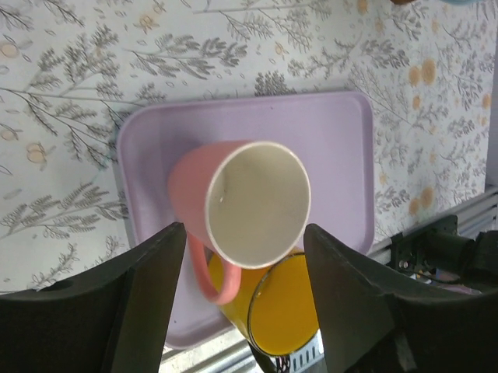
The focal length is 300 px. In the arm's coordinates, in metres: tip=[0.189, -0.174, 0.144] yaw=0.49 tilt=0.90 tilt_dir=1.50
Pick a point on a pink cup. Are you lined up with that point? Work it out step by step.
Pink cup: pixel (241, 194)
Spot straight below the gripper: (186, 205)
Offset right in the picture ≈ 0.061 m
Offset up in the picture ≈ -0.002 m
Picture right, in the arm's axes = (cos(yaw), sin(yaw)) = (cos(0.49), sin(0.49)) = (0.882, 0.471)
Picture up, in the arm's axes = (-sin(yaw), cos(yaw)) = (-0.471, 0.882)
Move = offset right × picture right + offset up × picture up = 0.061 × (0.882, 0.471) + (-0.002) × (-0.471, 0.882) = (0.055, 0.027) m
Goal = tip + move = (0.189, -0.174) + (0.055, 0.027) = (0.244, -0.147) m
Distance to move = √(0.055² + 0.027²) = 0.061 m
Lined up (within 0.02 m)? 0.061 ≥ 0.02, so no
